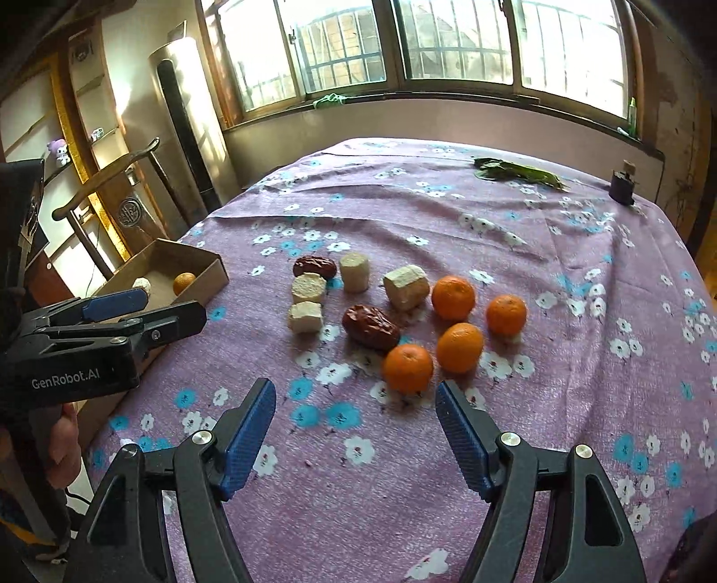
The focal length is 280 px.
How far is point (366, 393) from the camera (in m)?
0.188
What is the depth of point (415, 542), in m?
0.111
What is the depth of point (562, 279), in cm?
21.6
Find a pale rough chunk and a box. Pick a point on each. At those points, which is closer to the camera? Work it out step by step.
Pale rough chunk: pixel (407, 284), depth ≈ 21.6 cm
Box: pixel (162, 260), depth ≈ 37.1 cm
Compare the depths: 21.6 < 37.1
Closer: pale rough chunk
